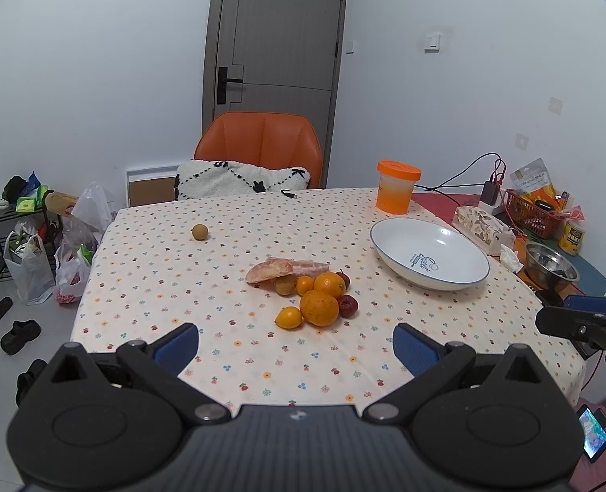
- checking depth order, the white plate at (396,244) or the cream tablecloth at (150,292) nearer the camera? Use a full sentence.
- When the white plate at (396,244) and the cream tablecloth at (150,292) are compared by distance to the camera, the closer is the cream tablecloth.
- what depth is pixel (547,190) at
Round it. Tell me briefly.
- The image puts pixel (547,190) at a depth of 0.69 m.
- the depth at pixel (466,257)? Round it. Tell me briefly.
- Pixel (466,257) lies at roughly 0.46 m from the camera.
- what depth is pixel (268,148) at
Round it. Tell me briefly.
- Measured from the camera, pixel (268,148) is 1.09 m away.
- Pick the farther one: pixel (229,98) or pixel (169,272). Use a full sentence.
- Between pixel (229,98) and pixel (169,272), the more distant from the lens is pixel (229,98).
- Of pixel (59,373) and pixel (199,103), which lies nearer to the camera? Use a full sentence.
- Measured from the camera, the closer of pixel (59,373) and pixel (199,103) is pixel (59,373).
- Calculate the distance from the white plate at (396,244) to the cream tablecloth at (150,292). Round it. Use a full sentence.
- The direct distance between the white plate at (396,244) and the cream tablecloth at (150,292) works out to 0.39 m.
